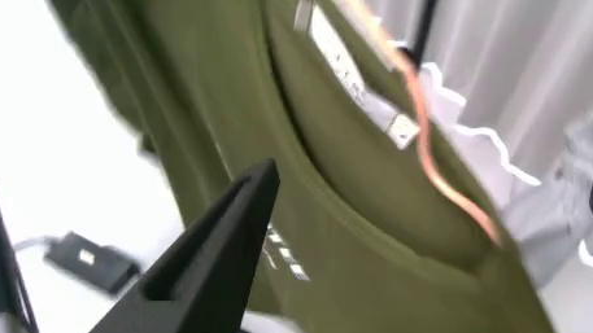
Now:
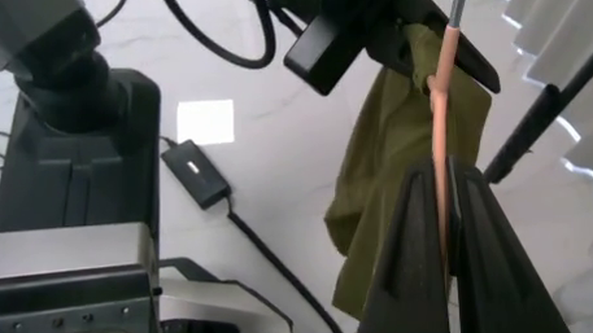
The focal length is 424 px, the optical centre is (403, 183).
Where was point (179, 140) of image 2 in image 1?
[60, 236]
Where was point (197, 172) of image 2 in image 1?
[93, 260]
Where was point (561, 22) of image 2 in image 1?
[410, 2]
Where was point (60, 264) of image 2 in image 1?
out of view
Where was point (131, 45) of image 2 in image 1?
out of view
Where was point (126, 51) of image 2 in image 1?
out of view
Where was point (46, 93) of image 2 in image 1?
out of view
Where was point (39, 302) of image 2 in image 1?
out of view
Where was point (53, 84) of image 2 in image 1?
out of view
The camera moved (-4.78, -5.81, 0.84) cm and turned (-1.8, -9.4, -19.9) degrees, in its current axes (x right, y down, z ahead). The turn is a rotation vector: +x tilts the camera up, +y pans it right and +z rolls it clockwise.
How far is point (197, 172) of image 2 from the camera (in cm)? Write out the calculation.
Match in image 1: (93, 260)
Lens distortion: small
Corrected for the turn = (93, 260) rotated by (1.8, 9.4, 19.9) degrees = (184, 152)
Parallax in y = 152 - 172 = -20 px
Pixels from centre = 152 - 183 = -31 px
Depth = (focal length * move down - pixels from centre * move ahead) / parallax = (424 * (-5.81) - (-31) * 0.84) / (-20) = (-2463.44 - (-26.04)) / (-20) = -2437.4 / (-20) = 121.9 cm
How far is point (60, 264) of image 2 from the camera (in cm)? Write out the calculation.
Match in image 1: out of view, so can't triangulate
Depth ~ 42.1 cm
